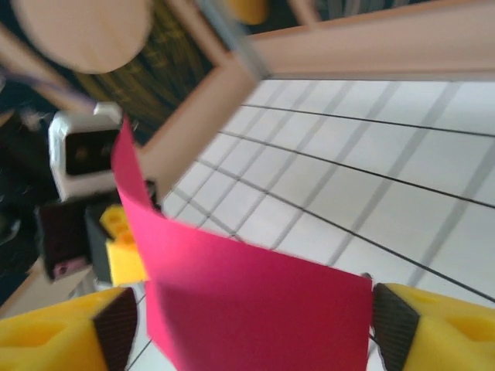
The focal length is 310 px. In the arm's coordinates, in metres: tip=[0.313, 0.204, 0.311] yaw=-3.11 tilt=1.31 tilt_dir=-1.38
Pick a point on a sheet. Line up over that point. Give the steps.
Sheet: at (256, 301)
Going straight down, the gripper lands at: (254, 301)
Error right in the image ≈ 0.002 m
Error up in the image ≈ -0.002 m
Image right, in the arm's axes = (cos(yaw), sin(yaw)) = (cos(-3.11), sin(-3.11)) = (-1.000, -0.032)
Image up, in the arm's axes = (-sin(yaw), cos(yaw)) = (0.032, -1.000)
Move = error right * image right + error up * image up = 0.002 * (-1.000, -0.032) + (-0.002) * (0.032, -1.000) = (-0.002, 0.002) m
Goal = tip + move = (0.313, 0.204) + (-0.002, 0.002) = (0.311, 0.206) m
Length of the move = sqrt((-0.002)^2 + 0.002^2) = 0.003 m
Lined up before moving (within 0.02 m)? 0.003 < 0.02, so yes
